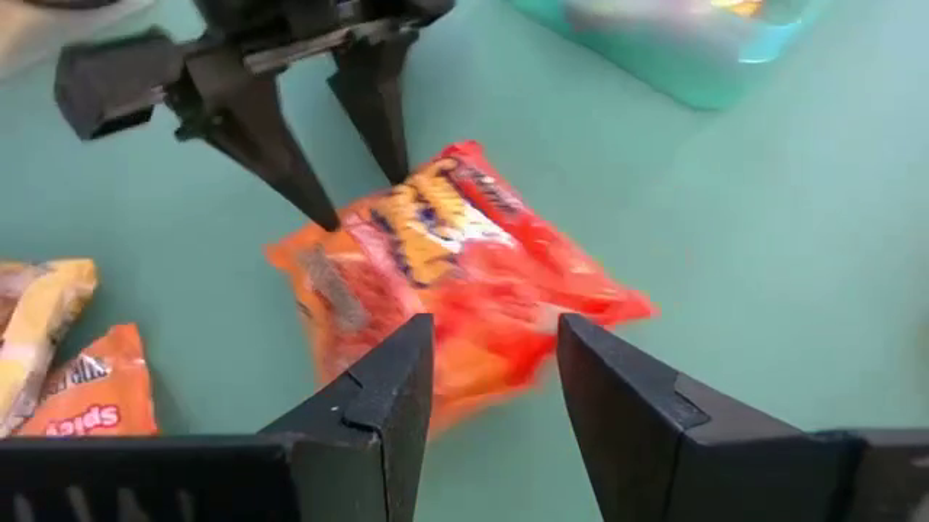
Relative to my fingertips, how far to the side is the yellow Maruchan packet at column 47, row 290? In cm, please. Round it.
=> Around 20 cm to the left.
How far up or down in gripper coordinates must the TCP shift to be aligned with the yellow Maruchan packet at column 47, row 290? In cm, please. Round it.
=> It's 3 cm down in the gripper's frame.
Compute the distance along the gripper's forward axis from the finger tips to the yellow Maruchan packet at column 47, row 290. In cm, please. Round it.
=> Looks like 10 cm.
